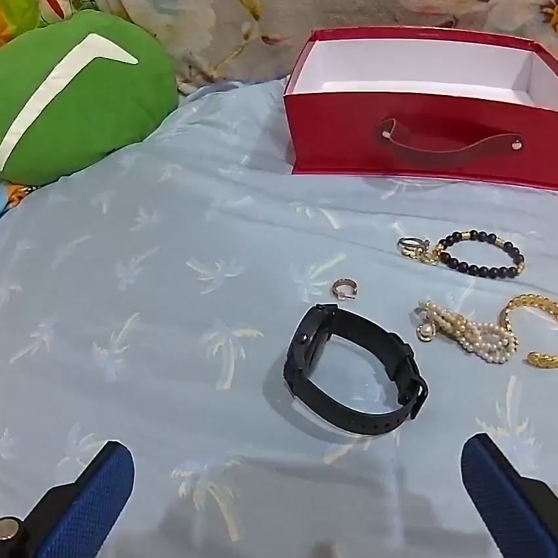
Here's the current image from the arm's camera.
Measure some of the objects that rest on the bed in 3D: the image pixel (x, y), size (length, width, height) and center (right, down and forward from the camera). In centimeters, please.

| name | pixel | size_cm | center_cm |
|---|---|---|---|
| black smartwatch | [321, 322] | [7.1, 6.5, 4.1] | [4.4, 4.9, 20.8] |

